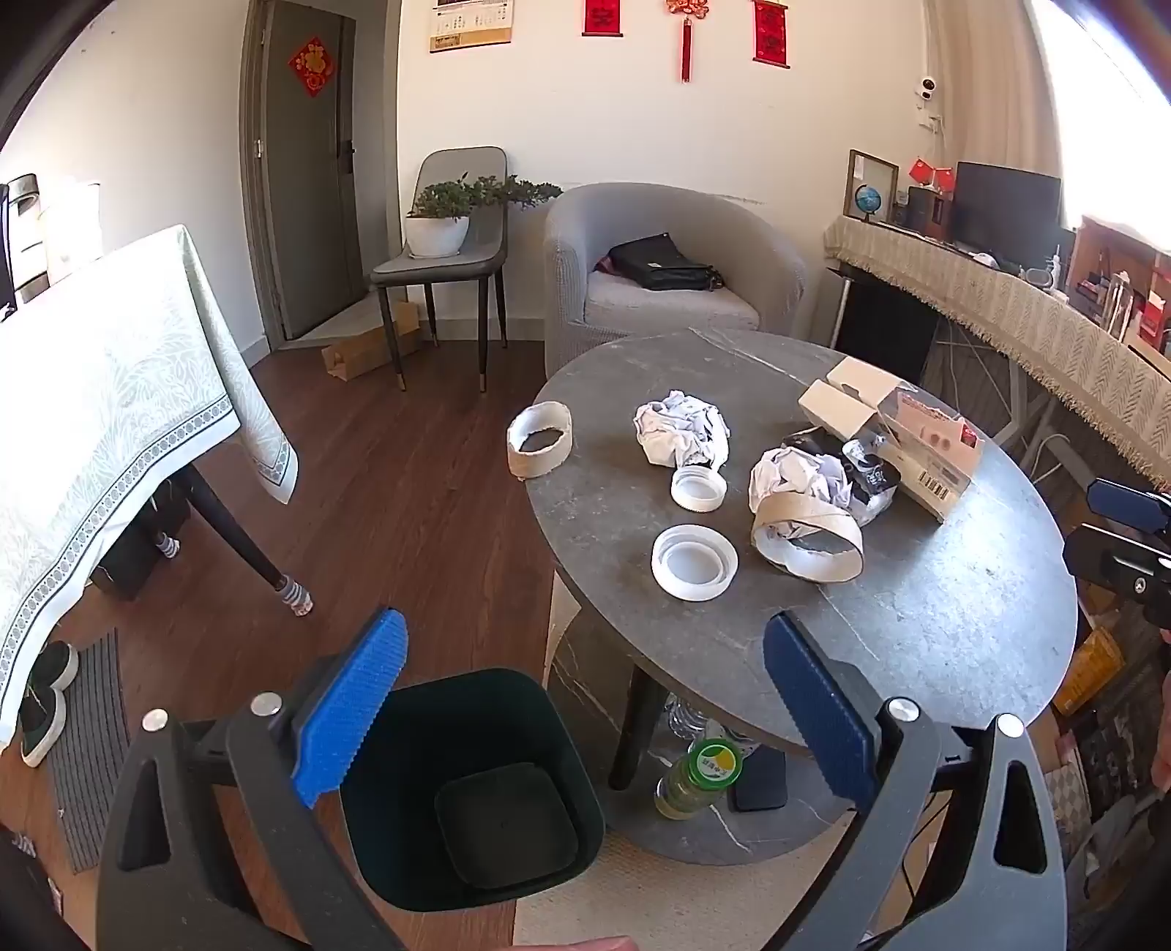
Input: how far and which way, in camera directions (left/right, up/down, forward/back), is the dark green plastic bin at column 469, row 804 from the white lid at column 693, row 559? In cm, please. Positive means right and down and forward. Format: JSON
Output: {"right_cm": -21.2, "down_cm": 41.5, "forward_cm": 29.4}
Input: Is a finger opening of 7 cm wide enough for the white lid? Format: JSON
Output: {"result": true}
